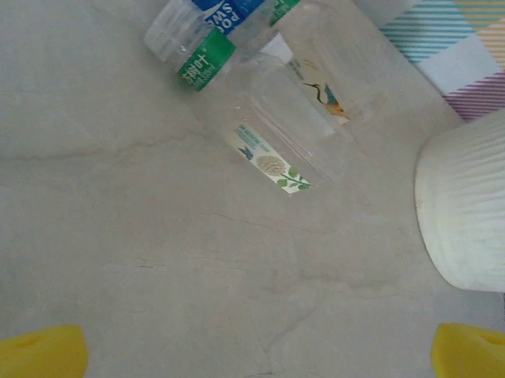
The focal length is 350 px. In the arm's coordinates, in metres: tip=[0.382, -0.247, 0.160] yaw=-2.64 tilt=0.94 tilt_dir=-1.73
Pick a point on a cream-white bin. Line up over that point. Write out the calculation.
Cream-white bin: pixel (485, 212)
Where the gripper would land: (102, 319)
Offset right in the picture ≈ 0.352 m
Offset up in the picture ≈ 0.098 m
Picture right, in the arm's axes = (cos(yaw), sin(yaw)) = (cos(-2.64), sin(-2.64)) = (-0.877, -0.481)
Picture up, in the arm's axes = (-sin(yaw), cos(yaw)) = (0.481, -0.877)
Move = offset right × picture right + offset up × picture up = 0.352 × (-0.877, -0.481) + 0.098 × (0.481, -0.877) = (-0.262, -0.255) m
New position = tip + move = (0.382, -0.247) + (-0.262, -0.255) = (0.120, -0.502) m
Length of the move = √((-0.262)² + (-0.255)²) = 0.366 m
Lined up before the move (within 0.02 m)? 0.366 ≥ 0.02, so no
